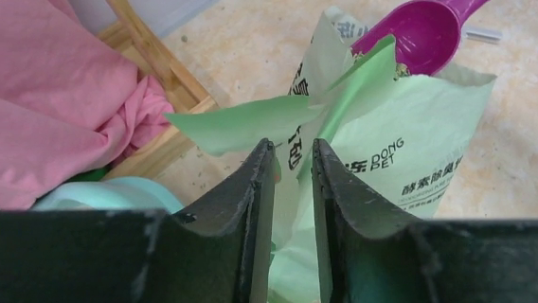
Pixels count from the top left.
Question: Advance the TCP 0.07 m along its approach direction: would it remain short of the magenta scoop at (424,26)? Reply YES or NO.
Answer: YES.

Question: fingertips to the pale green bag at (402,131) under 0.094 m? Reply YES or NO.
Answer: NO.

Question: Does the TCP fall short of the pink garment at (69,109) after 0.1 m along its heading? Reply YES or NO.
Answer: YES.

